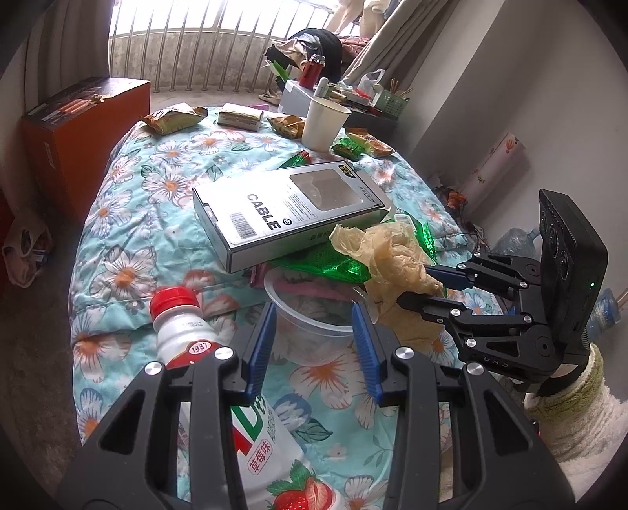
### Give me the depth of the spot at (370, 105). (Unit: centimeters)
109.5

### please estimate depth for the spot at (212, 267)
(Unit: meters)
0.202

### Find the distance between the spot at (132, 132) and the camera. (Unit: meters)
0.287

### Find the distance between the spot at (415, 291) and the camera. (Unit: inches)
6.7

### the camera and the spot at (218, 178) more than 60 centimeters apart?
no

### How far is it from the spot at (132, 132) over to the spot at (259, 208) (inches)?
13.1

